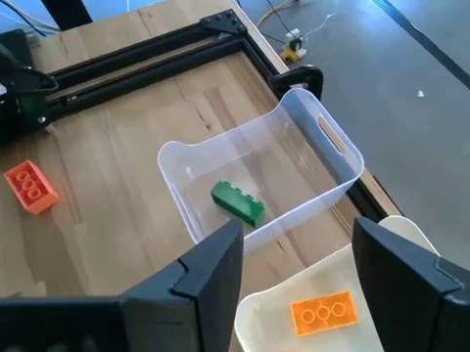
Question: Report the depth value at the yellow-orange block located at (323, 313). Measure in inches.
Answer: It's about 12.8 in away.

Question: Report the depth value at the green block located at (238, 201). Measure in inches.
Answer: It's about 14.4 in away.

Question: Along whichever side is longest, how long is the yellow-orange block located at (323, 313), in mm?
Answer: 65 mm.

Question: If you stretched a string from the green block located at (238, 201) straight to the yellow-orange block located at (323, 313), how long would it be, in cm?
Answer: Looks like 14.9 cm.

